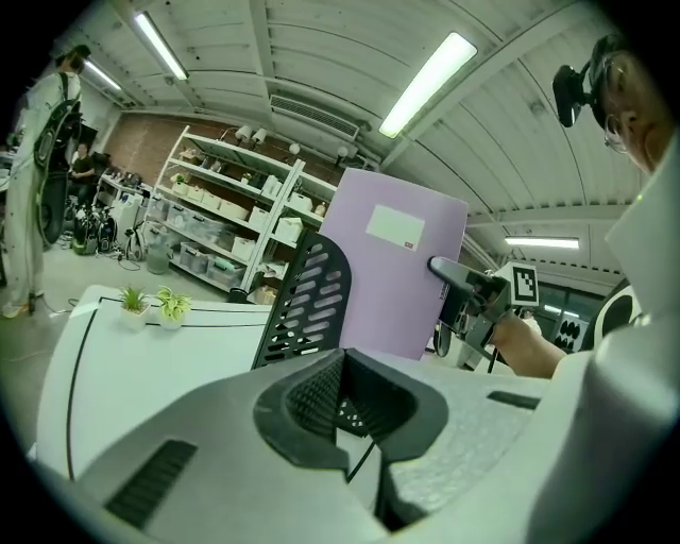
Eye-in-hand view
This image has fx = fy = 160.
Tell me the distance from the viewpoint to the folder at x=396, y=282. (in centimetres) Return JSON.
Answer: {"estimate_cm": 23.9}
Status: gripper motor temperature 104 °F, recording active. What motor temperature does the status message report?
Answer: 104 °F
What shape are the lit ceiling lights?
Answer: They are long, narrow rectangles.
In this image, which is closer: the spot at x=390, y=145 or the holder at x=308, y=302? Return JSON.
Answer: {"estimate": "holder at x=308, y=302"}
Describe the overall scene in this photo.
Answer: A wide fisheye view shows a workshop-like room with white shelving full of bins, a brick wall and bright ceiling lights. In front, a flat purple item stands by a black slotted holder on a white table, with two small potted plants nearby. A person wearing head-mounted gear is at the right, and other people are in the background at the left.
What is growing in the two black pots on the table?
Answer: The pots are white, not black, and they hold small green plants.
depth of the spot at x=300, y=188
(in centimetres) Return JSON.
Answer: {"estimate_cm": 240.6}
